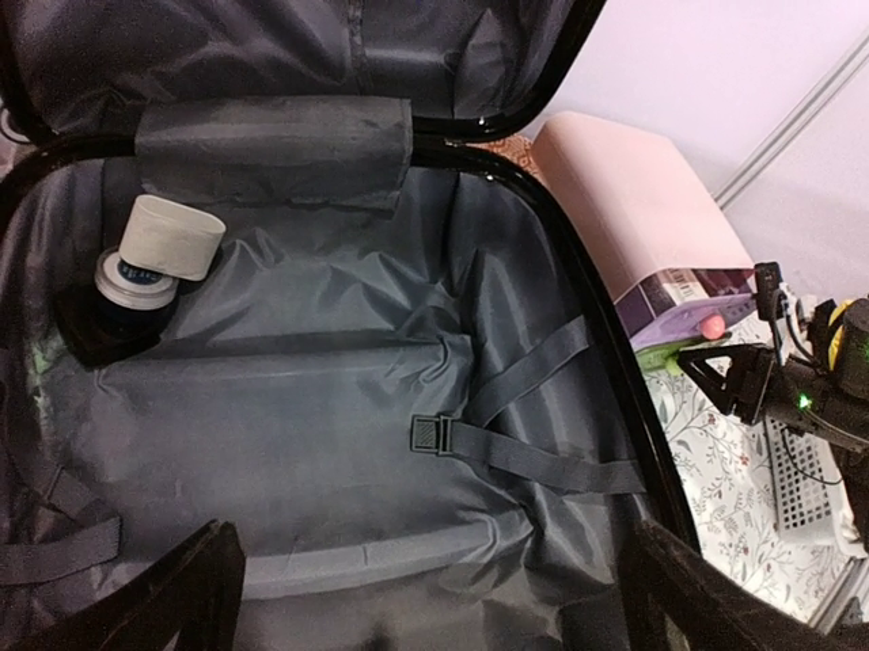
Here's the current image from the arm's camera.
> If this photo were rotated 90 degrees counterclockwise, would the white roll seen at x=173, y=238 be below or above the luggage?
below
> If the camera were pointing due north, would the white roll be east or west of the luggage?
west
